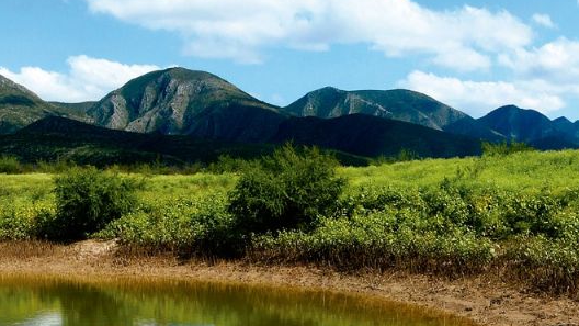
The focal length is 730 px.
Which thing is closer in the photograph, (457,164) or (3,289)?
(3,289)

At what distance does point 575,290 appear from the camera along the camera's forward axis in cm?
1927

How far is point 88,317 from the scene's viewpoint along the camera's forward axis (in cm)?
1859

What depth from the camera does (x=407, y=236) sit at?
23.5m

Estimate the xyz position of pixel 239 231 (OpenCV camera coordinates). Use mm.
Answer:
(-1876, 2537, 27072)

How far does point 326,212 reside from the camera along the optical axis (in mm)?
27381

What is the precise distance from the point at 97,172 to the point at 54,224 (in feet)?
9.81

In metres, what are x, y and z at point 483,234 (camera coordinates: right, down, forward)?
(6.01, 2.24, 23.65)

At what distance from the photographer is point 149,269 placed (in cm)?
2634

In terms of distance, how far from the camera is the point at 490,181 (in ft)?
91.3

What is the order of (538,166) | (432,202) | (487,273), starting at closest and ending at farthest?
(487,273)
(432,202)
(538,166)

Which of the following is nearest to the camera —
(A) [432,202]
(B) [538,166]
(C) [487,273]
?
(C) [487,273]

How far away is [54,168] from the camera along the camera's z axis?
5987cm

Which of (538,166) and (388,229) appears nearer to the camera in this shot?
(388,229)

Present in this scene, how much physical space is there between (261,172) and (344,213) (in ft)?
11.5

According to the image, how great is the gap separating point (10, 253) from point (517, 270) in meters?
19.3

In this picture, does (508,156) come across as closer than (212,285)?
No

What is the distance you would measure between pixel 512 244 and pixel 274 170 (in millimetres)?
9809

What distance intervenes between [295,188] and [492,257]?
311 inches

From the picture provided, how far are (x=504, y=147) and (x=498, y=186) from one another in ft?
30.4

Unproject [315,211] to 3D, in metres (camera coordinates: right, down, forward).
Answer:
(0.91, 1.77, 26.97)

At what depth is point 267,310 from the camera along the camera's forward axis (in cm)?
1974

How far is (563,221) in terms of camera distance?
22.5 metres
